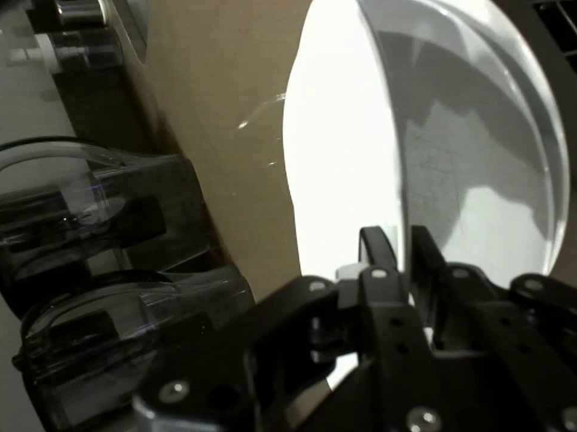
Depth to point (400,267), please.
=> 141 mm
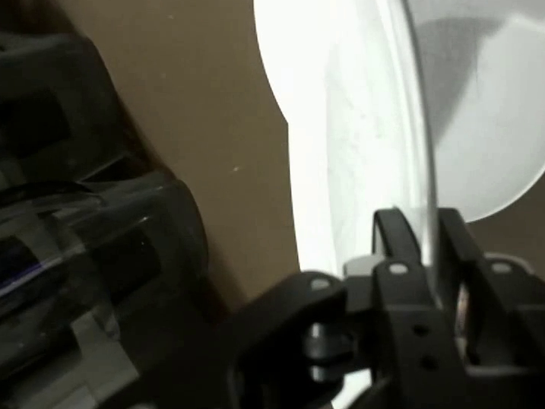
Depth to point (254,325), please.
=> 107 mm
